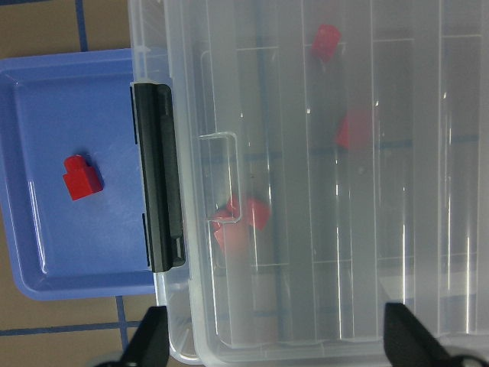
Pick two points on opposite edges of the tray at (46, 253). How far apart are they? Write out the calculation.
Real size ≈ 33.4 cm
Edge pixels: (58, 54), (82, 298)
Apparent size = sqrt((82 - 58)^2 + (298 - 54)^2) = 245 px
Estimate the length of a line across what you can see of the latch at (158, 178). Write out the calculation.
Real size ≈ 17.2 cm
Edge pixels: (150, 83), (166, 272)
Apparent size = sqrt((166 - 150)^2 + (272 - 83)^2) = 190 px
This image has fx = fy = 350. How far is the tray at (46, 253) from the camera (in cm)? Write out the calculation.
Depth = focal length * real size / apparent size = 350 * 33.4 / 245 = 47.7 cm
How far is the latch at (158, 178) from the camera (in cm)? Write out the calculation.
Depth = focal length * real size / apparent size = 350 * 17.2 / 190 = 31.7 cm
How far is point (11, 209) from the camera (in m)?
0.480
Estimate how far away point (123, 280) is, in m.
0.509
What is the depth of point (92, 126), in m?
0.492
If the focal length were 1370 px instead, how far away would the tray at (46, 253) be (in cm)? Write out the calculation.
Depth = focal length * real size / apparent size = 1370 * 33.4 / 245 = 186.8 cm
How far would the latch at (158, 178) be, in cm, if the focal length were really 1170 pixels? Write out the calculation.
Depth = focal length * real size / apparent size = 1170 * 17.2 / 190 = 105.9 cm
